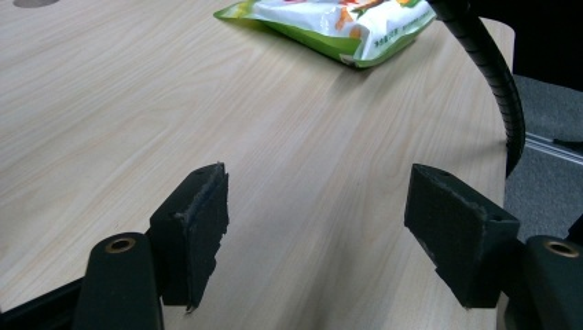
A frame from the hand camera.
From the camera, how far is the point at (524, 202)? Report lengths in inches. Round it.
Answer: roughly 38 inches
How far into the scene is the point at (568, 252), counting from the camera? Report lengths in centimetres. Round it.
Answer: roughly 6 centimetres
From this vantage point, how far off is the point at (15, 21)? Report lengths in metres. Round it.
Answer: roughly 0.31 metres
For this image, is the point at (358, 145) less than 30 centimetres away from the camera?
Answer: yes
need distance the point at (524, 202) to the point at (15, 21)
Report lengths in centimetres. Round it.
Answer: roughly 128 centimetres
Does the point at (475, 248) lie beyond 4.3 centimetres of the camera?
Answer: yes
